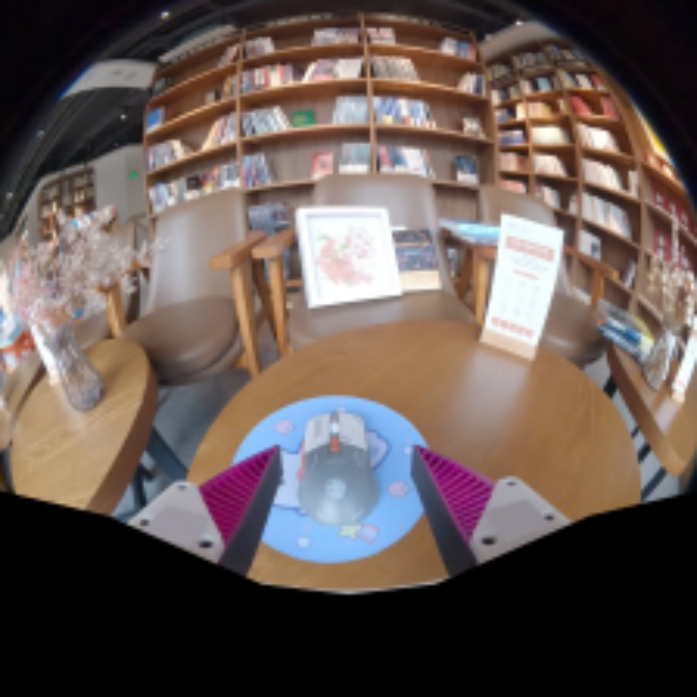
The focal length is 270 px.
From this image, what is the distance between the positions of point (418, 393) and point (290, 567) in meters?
0.250

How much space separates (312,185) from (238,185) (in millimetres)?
546

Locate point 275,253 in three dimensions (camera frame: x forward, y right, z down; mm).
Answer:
(636, -183, -234)

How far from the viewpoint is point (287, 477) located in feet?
0.783

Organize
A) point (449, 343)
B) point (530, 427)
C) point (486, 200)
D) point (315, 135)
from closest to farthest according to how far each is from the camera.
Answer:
point (530, 427) < point (449, 343) < point (486, 200) < point (315, 135)

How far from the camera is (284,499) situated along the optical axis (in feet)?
0.717

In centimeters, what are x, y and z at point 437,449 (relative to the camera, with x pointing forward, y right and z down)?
(26.1, 9.3, 10.7)

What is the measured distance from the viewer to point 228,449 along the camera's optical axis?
0.264 metres

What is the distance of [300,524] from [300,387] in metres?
0.184

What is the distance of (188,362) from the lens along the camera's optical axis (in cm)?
60.0

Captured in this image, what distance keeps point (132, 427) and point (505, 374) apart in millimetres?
541

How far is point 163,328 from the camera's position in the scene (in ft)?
2.362

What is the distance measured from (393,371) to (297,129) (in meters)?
1.733

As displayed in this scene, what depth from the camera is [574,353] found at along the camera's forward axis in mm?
581

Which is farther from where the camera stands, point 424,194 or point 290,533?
point 424,194

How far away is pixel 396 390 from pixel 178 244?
1.009 metres

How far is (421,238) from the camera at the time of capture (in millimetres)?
854

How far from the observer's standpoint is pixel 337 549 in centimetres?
17.8

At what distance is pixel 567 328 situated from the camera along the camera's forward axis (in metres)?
0.637

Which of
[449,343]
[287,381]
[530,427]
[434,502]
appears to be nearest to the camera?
[434,502]

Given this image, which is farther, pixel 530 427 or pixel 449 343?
pixel 449 343

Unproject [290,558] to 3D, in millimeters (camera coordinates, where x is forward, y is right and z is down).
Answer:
(169, -48, 174)

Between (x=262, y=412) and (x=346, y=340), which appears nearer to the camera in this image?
(x=262, y=412)
